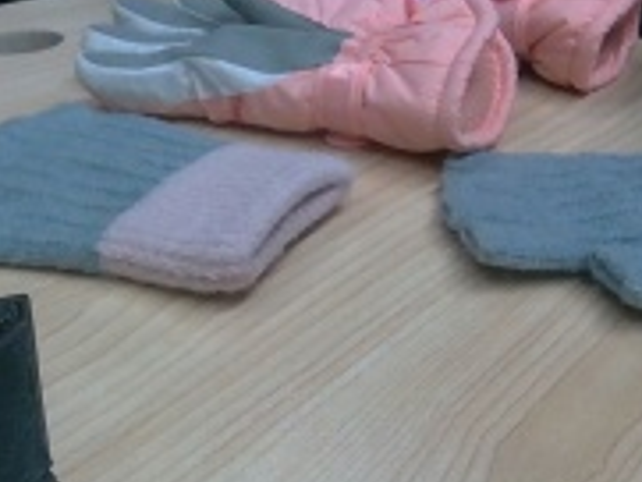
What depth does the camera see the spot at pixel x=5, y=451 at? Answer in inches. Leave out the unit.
3
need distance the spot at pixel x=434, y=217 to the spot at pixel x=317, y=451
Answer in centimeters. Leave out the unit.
12
